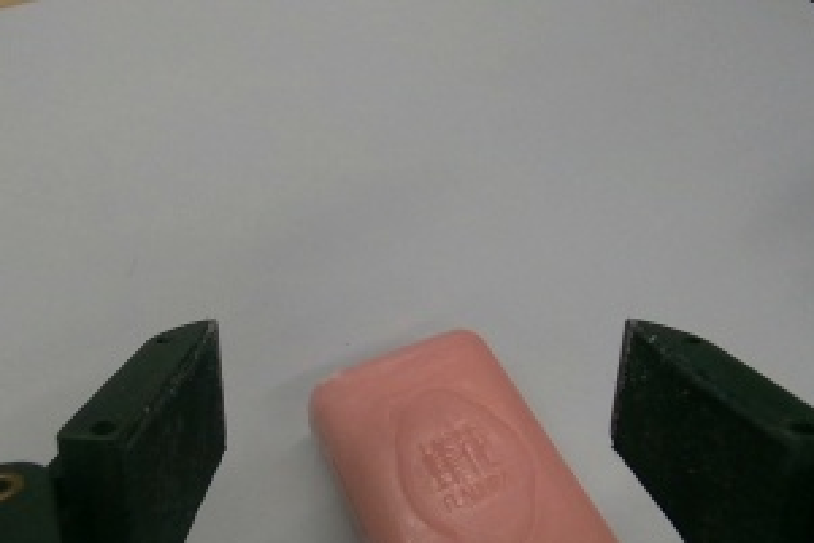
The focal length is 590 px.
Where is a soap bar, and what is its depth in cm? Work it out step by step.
Location: (490, 541)
Opposite edges: (366, 539), (555, 452)
Size in the image = √((555 − 366)² + (539 − 452)²) = 208 px
Real size ≈ 5.1 cm
Depth = focal length × real size ÷ size in the image = 590 × 5.1 ÷ 208 = 14.5 cm
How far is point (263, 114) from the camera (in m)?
0.259
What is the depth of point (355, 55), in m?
0.289
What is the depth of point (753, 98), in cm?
28.6
